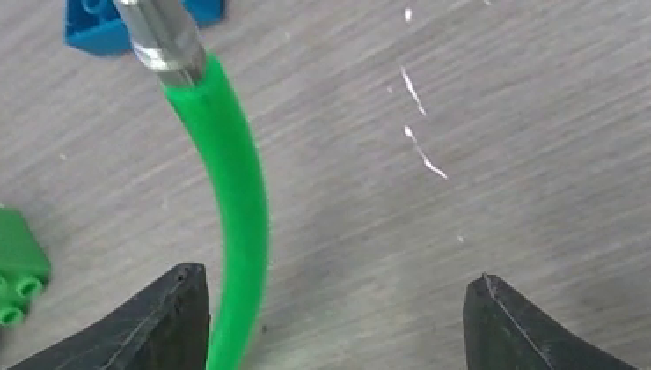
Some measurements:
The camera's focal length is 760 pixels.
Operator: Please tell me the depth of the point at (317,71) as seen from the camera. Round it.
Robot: Close to 26 centimetres.
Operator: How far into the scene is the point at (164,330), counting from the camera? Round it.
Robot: Around 12 centimetres.
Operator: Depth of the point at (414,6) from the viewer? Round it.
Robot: Depth: 24 centimetres.
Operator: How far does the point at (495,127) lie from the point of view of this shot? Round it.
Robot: Roughly 22 centimetres.
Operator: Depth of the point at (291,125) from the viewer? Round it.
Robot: Somewhere near 26 centimetres.
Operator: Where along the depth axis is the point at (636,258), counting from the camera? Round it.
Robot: Roughly 19 centimetres.
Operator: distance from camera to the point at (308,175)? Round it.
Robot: Maybe 25 centimetres.
